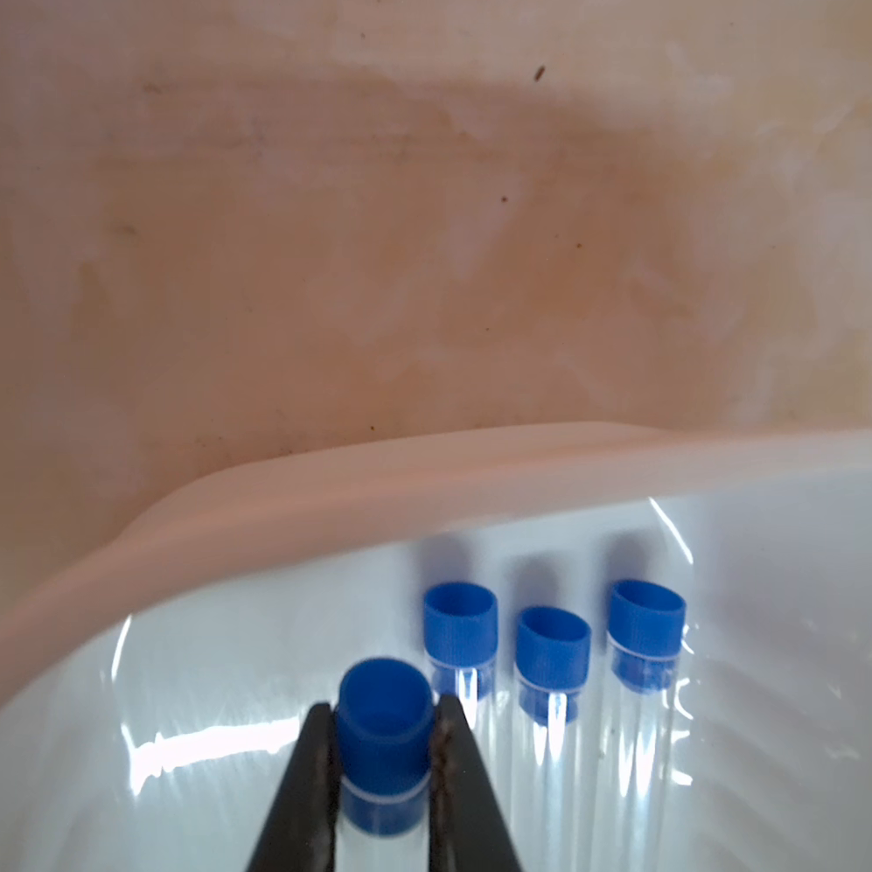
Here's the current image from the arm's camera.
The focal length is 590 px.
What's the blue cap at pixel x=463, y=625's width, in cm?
1.5 centimeters
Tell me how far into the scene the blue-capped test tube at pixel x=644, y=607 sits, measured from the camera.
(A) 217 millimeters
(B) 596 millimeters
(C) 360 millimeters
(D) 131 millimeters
D
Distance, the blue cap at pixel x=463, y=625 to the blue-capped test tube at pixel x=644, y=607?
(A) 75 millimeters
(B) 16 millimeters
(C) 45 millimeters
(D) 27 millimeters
C
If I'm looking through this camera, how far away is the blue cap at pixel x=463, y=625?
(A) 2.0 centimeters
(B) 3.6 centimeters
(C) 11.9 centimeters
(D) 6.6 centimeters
C
